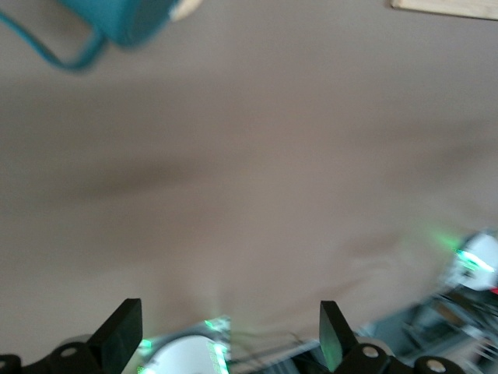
Tell me the sideways offset of the handle relative to the end effector. Roughly is fine.
Answer:
left by 17 centimetres
In the end effector frame, what up/down move lines me up with the handle? Roughly is fine.
Answer:
up by 22 centimetres
Along the gripper's pointing direction, how far is the fingertip plane from the handle? Roughly is fine.
Answer:
21 centimetres
